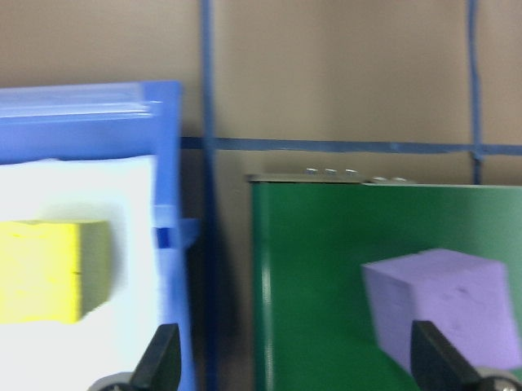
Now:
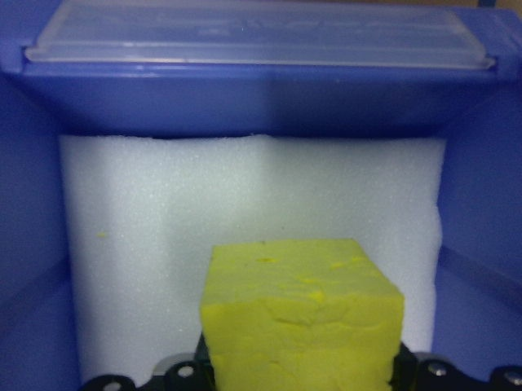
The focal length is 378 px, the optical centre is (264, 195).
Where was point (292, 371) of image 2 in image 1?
out of view
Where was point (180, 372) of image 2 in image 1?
on the gripper
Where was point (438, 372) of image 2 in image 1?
on the gripper
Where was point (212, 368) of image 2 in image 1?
on the gripper
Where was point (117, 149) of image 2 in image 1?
out of view
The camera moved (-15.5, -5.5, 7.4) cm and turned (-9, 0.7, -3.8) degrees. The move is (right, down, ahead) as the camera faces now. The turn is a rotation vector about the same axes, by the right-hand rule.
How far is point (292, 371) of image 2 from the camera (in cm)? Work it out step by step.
In image 1: out of view, so can't triangulate
Depth ≈ 11.4 cm
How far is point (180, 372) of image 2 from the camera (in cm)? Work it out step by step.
In image 1: it moves with the camera, so can't triangulate
Depth ≈ 10.8 cm
